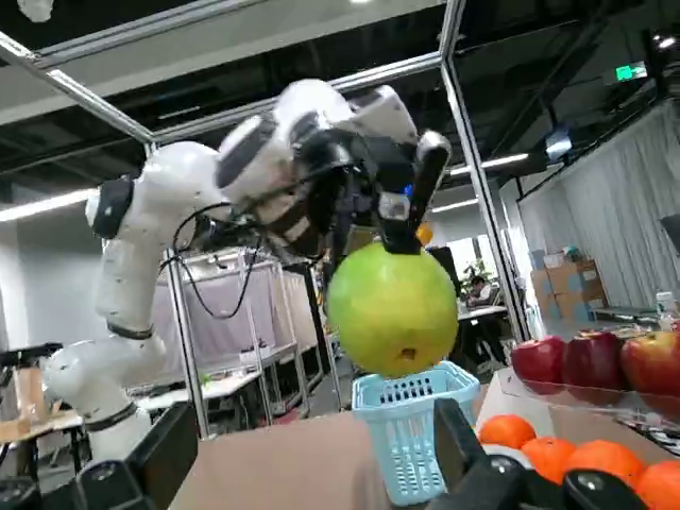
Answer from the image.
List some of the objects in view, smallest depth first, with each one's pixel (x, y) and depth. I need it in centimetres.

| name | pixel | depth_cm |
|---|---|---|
| red apple | [650, 362] | 39.9 |
| orange fruit | [548, 456] | 44.7 |
| red apple | [592, 370] | 46.0 |
| orange fruit | [511, 430] | 51.5 |
| red apple | [537, 363] | 53.2 |
| light blue plastic basket | [397, 412] | 67.2 |

